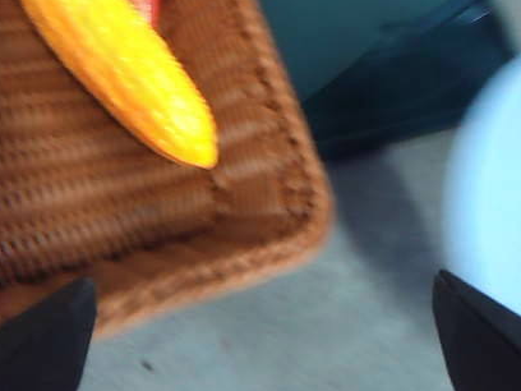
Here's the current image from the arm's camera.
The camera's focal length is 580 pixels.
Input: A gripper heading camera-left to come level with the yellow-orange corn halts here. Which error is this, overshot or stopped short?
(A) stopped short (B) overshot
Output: (A) stopped short
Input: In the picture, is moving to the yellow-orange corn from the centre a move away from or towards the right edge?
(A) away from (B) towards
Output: (A) away from
